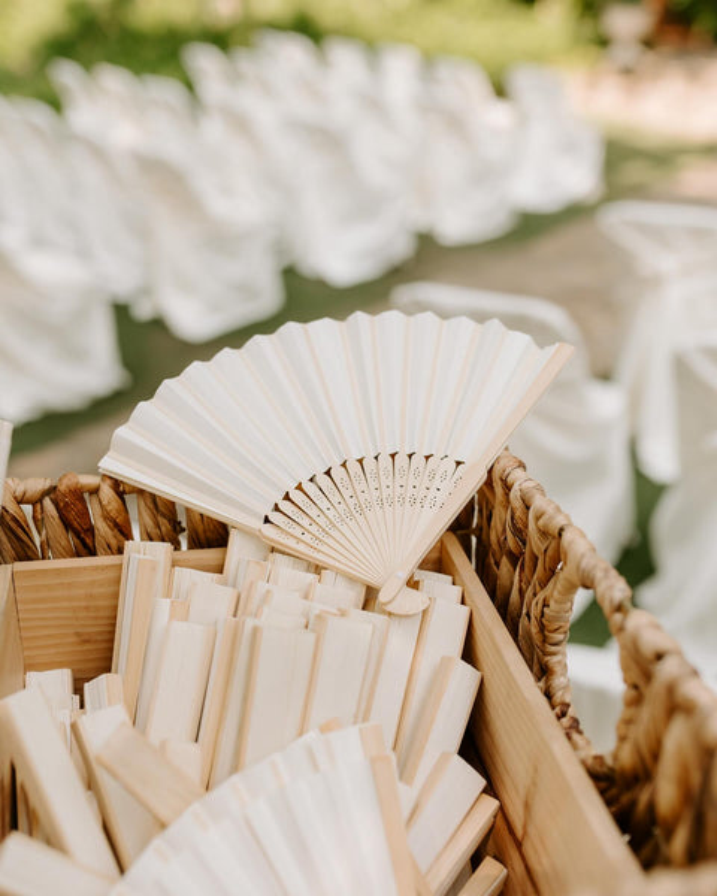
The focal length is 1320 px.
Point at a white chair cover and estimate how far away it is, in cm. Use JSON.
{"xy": [560, 417], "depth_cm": 324.4}
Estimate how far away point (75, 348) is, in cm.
417.5
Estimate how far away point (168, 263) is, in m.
4.75
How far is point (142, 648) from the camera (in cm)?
168.9
